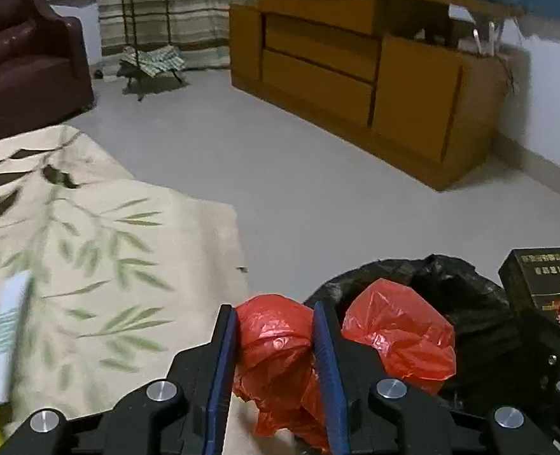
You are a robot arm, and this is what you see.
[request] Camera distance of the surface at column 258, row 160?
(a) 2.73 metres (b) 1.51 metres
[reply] (b)
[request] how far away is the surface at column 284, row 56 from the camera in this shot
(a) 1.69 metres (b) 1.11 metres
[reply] (a)
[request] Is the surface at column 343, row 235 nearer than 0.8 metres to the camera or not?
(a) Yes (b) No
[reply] (b)
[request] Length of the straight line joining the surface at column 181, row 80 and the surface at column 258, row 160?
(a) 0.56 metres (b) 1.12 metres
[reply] (b)
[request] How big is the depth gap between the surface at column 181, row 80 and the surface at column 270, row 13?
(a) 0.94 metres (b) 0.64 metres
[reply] (b)
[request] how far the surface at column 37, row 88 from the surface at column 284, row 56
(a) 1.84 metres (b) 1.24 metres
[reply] (b)
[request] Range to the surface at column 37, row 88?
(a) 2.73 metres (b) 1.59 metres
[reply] (b)
